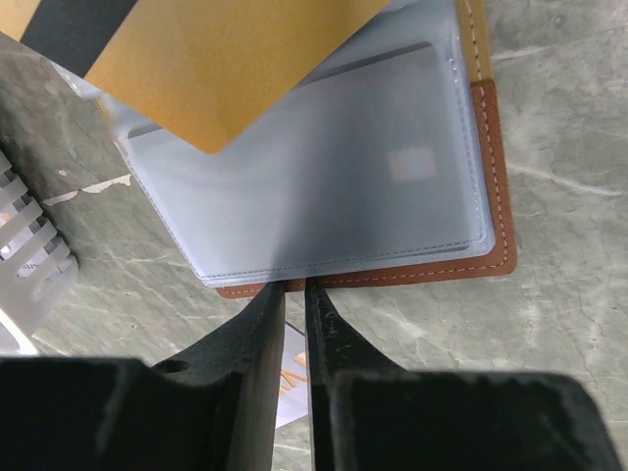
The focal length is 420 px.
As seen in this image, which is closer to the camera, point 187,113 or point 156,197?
point 187,113

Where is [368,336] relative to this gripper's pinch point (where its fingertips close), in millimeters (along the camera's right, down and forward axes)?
(27, 20, 12)

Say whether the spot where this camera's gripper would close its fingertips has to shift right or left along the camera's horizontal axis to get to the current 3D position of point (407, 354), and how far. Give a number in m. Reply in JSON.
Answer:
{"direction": "right", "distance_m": 0.043}

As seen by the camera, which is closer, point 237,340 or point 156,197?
point 237,340

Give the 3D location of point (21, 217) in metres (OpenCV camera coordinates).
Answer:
(-0.104, -0.006, 0.149)

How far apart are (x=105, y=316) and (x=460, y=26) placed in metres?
0.189

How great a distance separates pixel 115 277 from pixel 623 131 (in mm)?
180

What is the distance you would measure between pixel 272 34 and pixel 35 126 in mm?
96

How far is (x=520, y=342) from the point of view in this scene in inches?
5.72

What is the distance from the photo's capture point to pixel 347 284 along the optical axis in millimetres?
138

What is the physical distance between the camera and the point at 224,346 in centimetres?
8.5

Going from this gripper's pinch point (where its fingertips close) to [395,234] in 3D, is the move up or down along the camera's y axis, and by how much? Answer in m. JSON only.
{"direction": "up", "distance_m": 0.019}

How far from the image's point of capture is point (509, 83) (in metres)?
0.096

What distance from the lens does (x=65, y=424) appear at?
0.100 feet

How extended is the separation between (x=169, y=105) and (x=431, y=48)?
0.060m

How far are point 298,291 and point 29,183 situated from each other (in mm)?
107

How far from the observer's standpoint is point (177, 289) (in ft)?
0.566

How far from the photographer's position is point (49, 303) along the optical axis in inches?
6.19

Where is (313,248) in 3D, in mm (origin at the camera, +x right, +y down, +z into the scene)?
(0, 4, 124)

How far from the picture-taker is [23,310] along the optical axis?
143 millimetres

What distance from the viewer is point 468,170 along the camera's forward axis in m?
0.101

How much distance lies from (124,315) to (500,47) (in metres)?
0.181

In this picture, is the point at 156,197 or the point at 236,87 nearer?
the point at 236,87

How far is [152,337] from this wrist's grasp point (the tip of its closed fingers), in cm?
9.0

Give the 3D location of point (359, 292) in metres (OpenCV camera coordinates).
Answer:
(0.016, 0.020, 0.149)
